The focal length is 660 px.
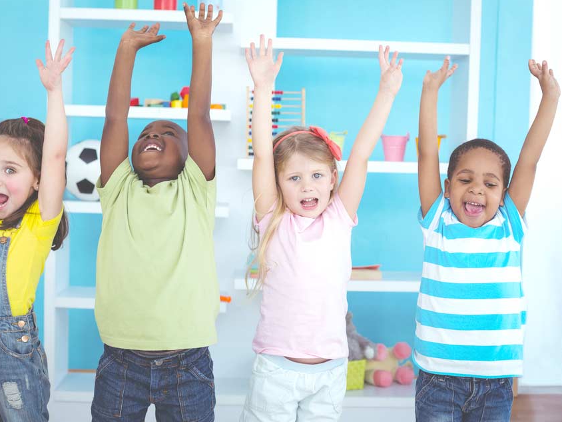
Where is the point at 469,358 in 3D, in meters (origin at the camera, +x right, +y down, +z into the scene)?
(0.48, 0.37, 1.68)

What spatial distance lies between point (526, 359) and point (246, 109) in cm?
178

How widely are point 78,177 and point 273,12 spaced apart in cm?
101

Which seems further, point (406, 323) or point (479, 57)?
point (406, 323)

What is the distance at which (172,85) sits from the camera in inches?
118

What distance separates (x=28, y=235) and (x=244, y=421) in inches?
29.0

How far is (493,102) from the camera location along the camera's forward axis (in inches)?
123

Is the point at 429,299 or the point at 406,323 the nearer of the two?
the point at 429,299

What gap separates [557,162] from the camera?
310cm

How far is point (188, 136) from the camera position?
167cm

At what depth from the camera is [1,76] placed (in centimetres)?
298

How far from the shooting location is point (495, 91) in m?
3.12

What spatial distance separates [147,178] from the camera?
5.62 feet

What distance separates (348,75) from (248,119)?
2.20 feet

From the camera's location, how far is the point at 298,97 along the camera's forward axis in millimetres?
3072

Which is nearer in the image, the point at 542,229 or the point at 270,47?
the point at 270,47

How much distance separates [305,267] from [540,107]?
2.57 feet

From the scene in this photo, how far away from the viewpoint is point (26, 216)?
172cm

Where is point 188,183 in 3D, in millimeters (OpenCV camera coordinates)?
(-235, -71, 1663)

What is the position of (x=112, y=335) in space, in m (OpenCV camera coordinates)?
(-0.41, 0.30, 1.61)

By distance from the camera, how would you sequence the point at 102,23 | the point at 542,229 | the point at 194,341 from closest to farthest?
the point at 194,341
the point at 102,23
the point at 542,229

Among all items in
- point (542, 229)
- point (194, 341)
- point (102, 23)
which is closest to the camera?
point (194, 341)

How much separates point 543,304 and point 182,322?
83.8 inches
